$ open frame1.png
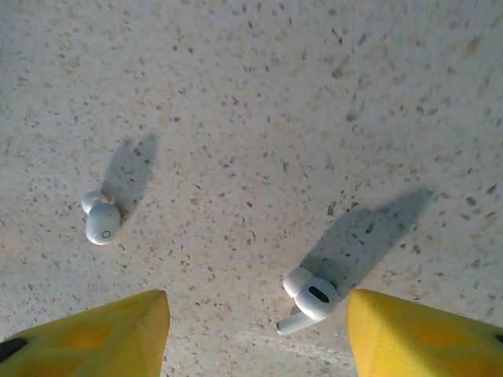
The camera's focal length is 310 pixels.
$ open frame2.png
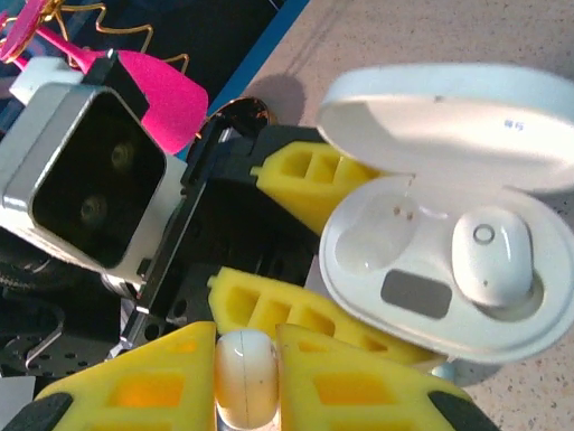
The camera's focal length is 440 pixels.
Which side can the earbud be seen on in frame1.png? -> left
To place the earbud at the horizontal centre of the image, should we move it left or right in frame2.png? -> left
